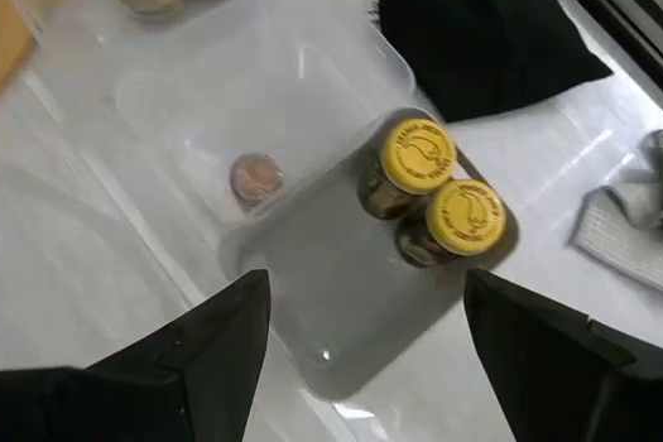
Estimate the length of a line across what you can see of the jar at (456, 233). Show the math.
Physical size ≈ 4.4 cm
Edge pixels: (429, 201), (474, 254)
Size in the image = √((474 - 429)² + (254 - 201)²) = 70 px
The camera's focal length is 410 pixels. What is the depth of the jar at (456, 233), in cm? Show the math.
Depth = focal length × physical size / size in the image = 410 × 4.4 / 70 = 25.8 cm
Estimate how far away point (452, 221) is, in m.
0.262
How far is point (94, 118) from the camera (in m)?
0.365
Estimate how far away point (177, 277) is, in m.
0.344
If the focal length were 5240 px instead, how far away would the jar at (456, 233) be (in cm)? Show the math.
Depth = focal length × physical size / size in the image = 5240 × 4.4 / 70 = 329.4 cm
